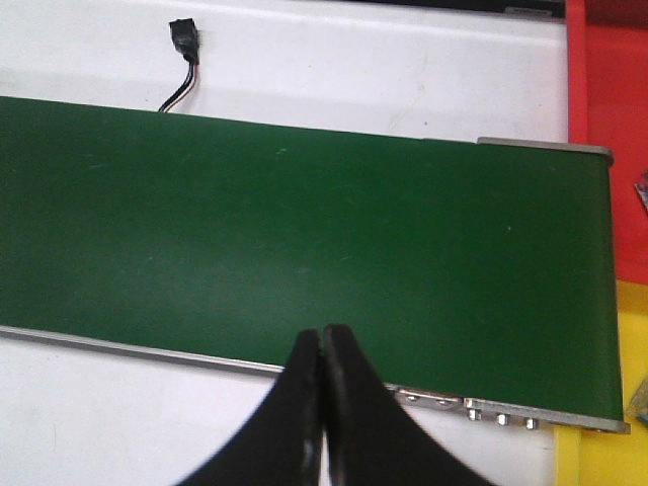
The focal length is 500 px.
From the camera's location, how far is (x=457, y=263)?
27.8 cm

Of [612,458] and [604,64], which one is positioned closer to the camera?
[612,458]

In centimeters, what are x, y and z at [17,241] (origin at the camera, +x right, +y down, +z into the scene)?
(-18.0, 0.6, 29.9)

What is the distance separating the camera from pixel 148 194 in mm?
306

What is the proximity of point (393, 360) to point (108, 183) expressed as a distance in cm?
20.1

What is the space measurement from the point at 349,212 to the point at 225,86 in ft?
0.63

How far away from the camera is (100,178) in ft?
1.02

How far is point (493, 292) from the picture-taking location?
0.27 m

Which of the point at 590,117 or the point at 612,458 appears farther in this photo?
the point at 590,117

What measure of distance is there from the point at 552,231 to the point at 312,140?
0.492 ft

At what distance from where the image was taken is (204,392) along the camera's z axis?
32.7 centimetres

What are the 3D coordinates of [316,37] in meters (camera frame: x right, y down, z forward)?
(-0.003, -0.167, 0.434)

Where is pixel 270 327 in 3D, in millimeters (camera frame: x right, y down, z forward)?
(-27, 52, 271)

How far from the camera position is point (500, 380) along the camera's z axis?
0.25m

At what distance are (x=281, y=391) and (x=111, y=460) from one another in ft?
0.93

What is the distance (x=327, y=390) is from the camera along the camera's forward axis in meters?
0.09

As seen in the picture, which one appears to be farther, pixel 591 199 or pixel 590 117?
pixel 590 117

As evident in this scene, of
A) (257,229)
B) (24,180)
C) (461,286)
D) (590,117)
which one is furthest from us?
(590,117)

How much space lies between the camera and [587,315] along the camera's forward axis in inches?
10.38

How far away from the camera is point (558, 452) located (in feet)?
0.91

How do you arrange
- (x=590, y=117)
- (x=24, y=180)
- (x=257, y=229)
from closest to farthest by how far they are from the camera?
1. (x=257, y=229)
2. (x=24, y=180)
3. (x=590, y=117)

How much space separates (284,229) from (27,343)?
20.4 centimetres

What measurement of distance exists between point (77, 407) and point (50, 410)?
1.8 centimetres
